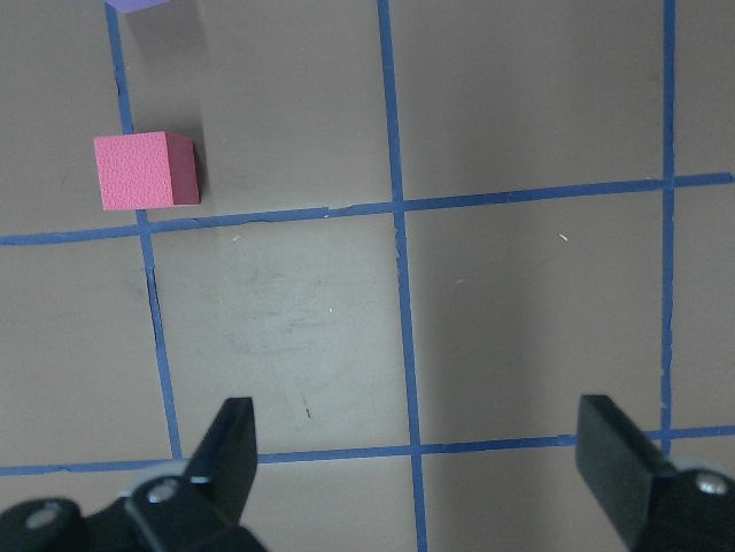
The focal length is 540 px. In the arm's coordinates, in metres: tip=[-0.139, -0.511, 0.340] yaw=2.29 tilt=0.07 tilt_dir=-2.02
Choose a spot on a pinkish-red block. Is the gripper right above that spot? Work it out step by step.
Pinkish-red block: pixel (146, 169)
Where the gripper would land: (407, 262)
Error right in the picture ≈ -0.213 m
Error up in the picture ≈ 0.084 m
Picture right, in the arm's axes = (cos(yaw), sin(yaw)) = (cos(2.29), sin(2.29)) = (-0.659, 0.752)
Picture up, in the arm's axes = (-sin(yaw), cos(yaw)) = (-0.752, -0.659)
Move = error right * picture right + error up * picture up = -0.213 * (-0.659, 0.752) + 0.084 * (-0.752, -0.659) = (0.077, -0.216) m
Target = tip + move = (-0.139, -0.511) + (0.077, -0.216) = (-0.062, -0.727) m
Distance to move = sqrt(0.077^2 + (-0.216)^2) = 0.229 m
Lined up (within 0.02 m)? 0.229 >= 0.02, so no
